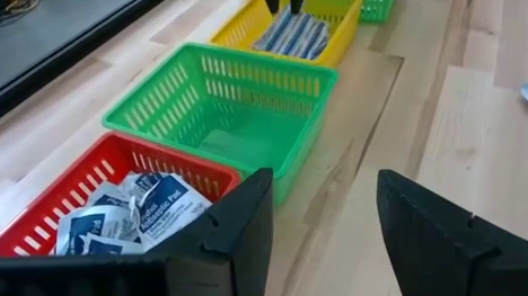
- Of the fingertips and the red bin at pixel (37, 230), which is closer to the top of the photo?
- The fingertips are nearer the top of the photo than the red bin at pixel (37, 230).
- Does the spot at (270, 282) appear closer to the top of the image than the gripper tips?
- No.
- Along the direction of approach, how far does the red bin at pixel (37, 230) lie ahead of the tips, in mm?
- Close to 89 mm.
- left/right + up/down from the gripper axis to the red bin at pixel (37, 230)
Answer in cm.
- Go 16.9 cm left and 8.4 cm down.
